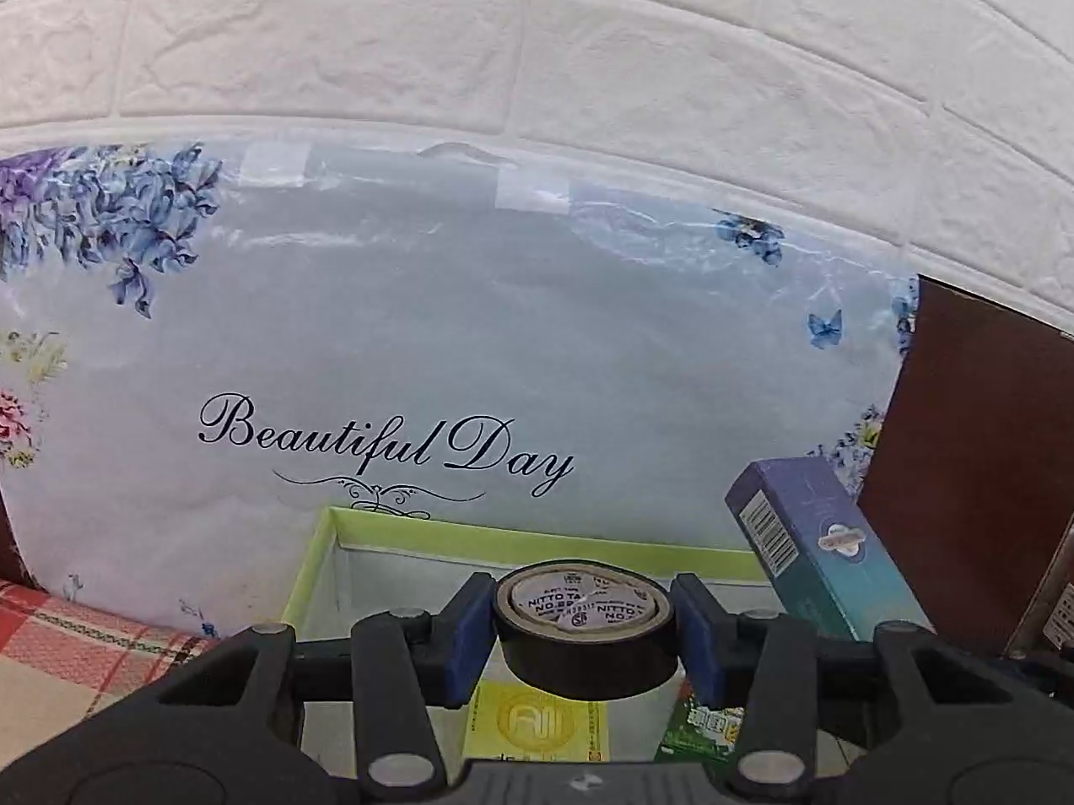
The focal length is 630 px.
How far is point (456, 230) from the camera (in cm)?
23.0
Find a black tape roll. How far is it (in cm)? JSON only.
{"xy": [585, 630], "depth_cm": 12.5}
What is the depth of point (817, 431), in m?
0.28
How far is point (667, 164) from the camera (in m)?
0.25
